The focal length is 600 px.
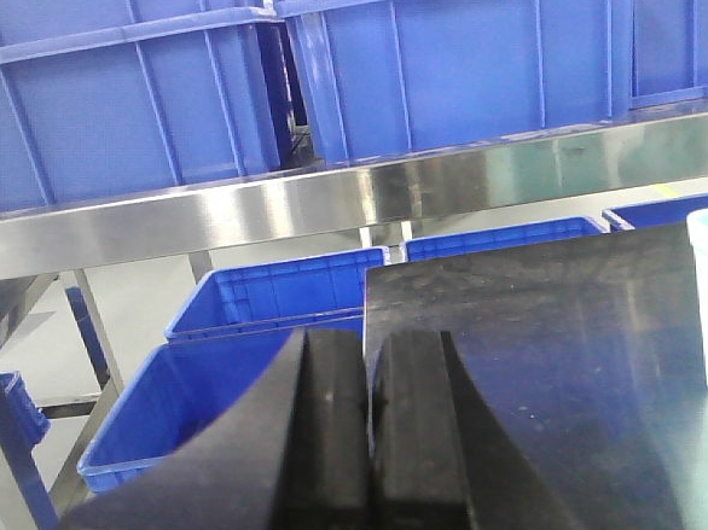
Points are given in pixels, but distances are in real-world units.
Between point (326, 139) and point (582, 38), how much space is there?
26.4cm

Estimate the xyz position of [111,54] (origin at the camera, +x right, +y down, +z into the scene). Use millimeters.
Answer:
(-232, -202, 568)

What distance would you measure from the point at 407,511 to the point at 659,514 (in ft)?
0.84

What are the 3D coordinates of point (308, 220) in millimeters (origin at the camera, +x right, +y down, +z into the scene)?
(-44, -44, 578)

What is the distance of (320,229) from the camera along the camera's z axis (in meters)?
0.58

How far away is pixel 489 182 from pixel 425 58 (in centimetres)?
13.8

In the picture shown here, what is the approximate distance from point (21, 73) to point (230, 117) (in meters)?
0.20

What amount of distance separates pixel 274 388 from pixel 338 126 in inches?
20.78

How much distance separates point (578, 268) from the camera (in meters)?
0.52

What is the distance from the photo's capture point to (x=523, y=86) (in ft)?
1.91

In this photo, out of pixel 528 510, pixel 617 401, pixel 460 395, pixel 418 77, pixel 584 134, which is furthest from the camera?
pixel 418 77

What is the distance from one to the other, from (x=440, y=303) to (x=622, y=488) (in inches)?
8.94

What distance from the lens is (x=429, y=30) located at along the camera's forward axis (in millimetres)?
565

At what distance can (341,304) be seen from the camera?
1.40 meters

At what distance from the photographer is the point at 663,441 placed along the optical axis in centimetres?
32.1

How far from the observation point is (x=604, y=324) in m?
0.43

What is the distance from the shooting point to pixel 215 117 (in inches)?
23.18

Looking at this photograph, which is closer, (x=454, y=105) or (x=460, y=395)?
(x=460, y=395)

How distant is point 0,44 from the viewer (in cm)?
56.7

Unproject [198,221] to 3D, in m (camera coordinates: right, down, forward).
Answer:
(-0.151, -0.043, 0.582)

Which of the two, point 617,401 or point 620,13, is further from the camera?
point 620,13

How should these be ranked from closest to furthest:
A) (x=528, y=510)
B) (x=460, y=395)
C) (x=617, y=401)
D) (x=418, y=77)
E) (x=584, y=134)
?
(x=528, y=510) < (x=460, y=395) < (x=617, y=401) < (x=584, y=134) < (x=418, y=77)
